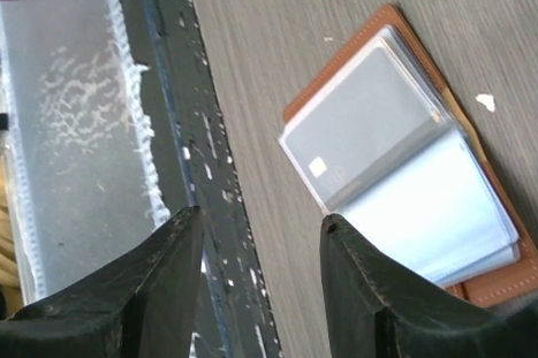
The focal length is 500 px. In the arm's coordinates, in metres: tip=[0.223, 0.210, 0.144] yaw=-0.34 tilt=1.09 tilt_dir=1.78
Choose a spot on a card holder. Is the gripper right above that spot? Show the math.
Card holder: at (521, 277)
Going straight down, the gripper lands at: (444, 198)
Gap right in the image: about 0.034 m
Gap up in the image: about -0.031 m
Image right, in the arm's axes = (cos(yaw), sin(yaw)) = (cos(-0.34), sin(-0.34)) = (0.943, -0.333)
Image up, in the arm's axes = (-sin(yaw), cos(yaw)) = (0.333, 0.943)
Move = gap right * image right + gap up * image up = 0.034 * (0.943, -0.333) + (-0.031) * (0.333, 0.943) = (0.022, -0.041) m
Target = tip + move = (0.223, 0.210) + (0.022, -0.041) = (0.245, 0.169) m
Distance to move = sqrt(0.022^2 + (-0.041)^2) = 0.047 m
Lined up (within 0.02 m)? 0.047 >= 0.02, so no
